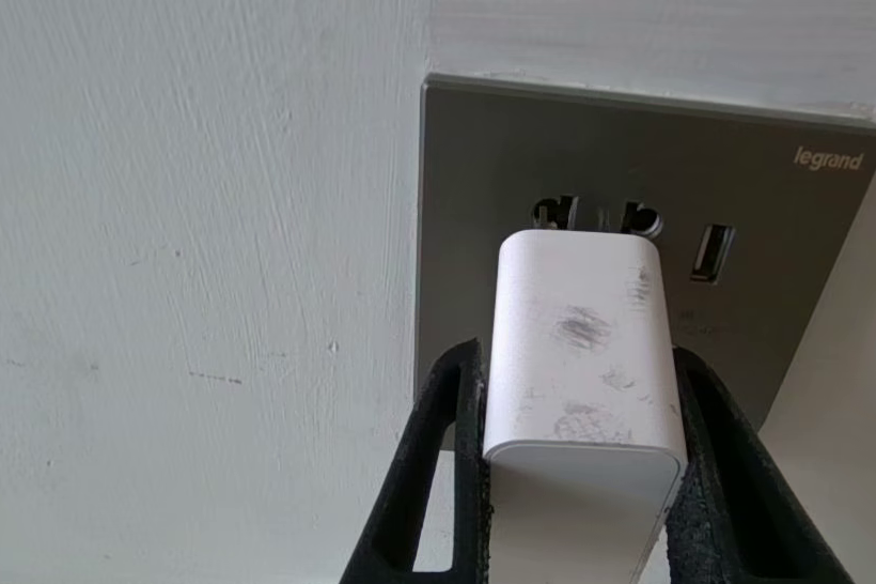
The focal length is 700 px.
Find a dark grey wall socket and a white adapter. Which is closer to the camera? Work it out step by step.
Dark grey wall socket: at (787, 245), depth ~ 13.8 cm
White adapter: at (577, 365), depth ~ 10.3 cm
Compare the depths: 10.3 < 13.8
Answer: white adapter
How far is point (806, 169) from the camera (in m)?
0.128
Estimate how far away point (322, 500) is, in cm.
19.5
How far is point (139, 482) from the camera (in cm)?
18.9
